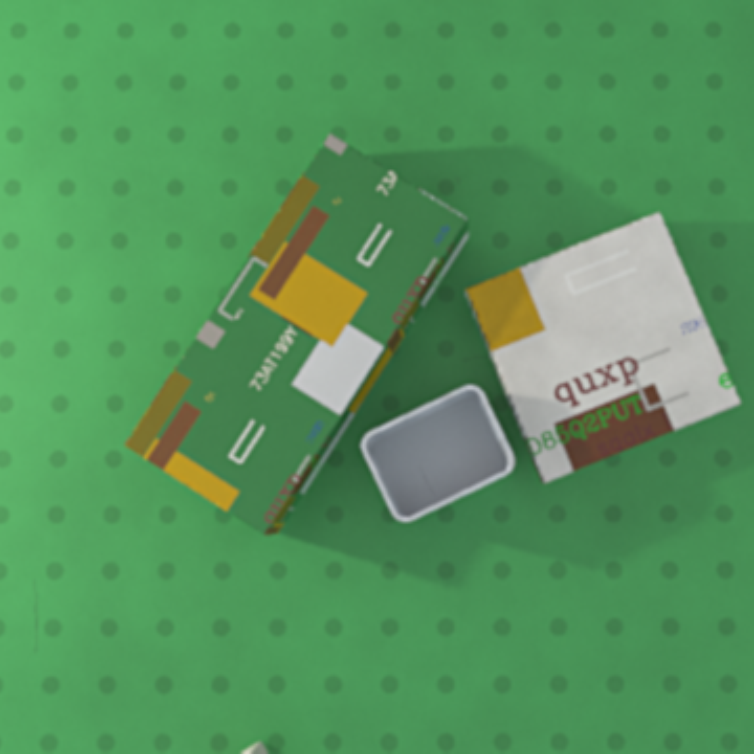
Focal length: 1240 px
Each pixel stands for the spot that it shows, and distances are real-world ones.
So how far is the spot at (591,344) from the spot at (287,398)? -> roughly 15.1 cm
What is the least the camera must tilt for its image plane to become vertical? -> roughly 83 deg
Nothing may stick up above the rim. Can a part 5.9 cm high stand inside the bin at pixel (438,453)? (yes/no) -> no
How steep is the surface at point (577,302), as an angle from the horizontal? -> roughly 0 deg
